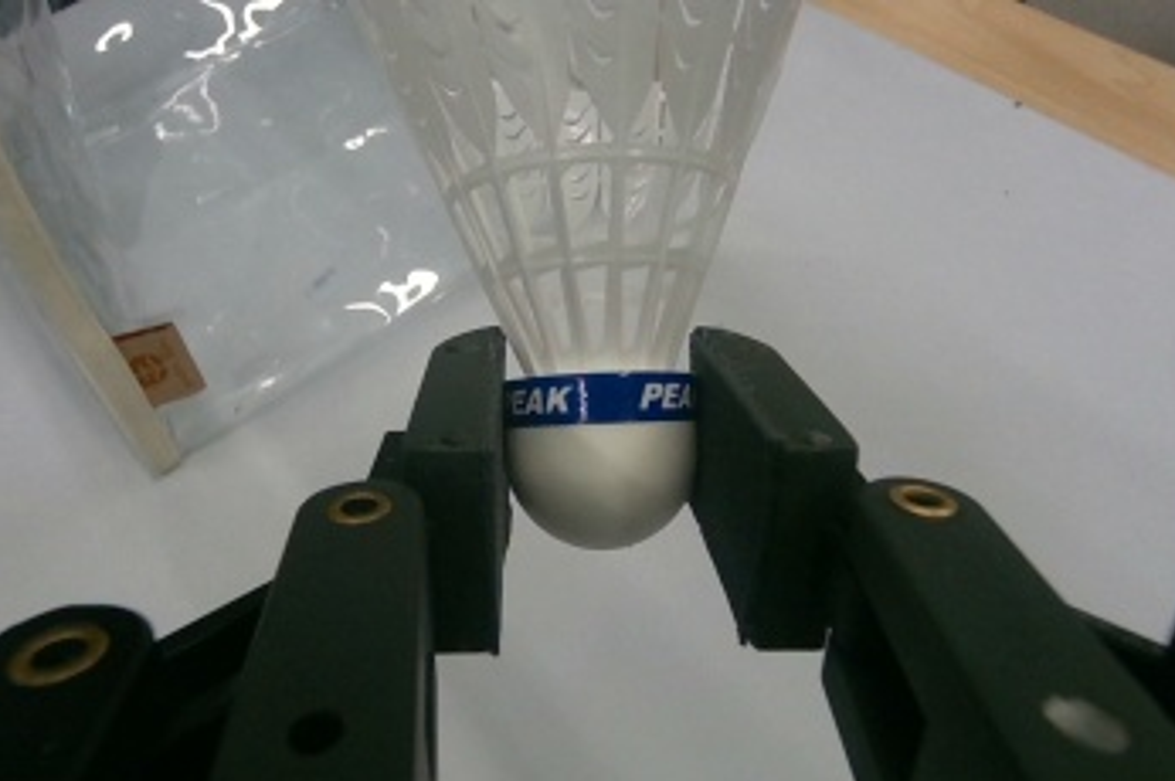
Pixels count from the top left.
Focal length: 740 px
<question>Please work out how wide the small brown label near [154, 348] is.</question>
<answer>Approx. 0.017 metres.</answer>
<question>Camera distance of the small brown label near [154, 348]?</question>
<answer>Approx. 0.222 metres.</answer>
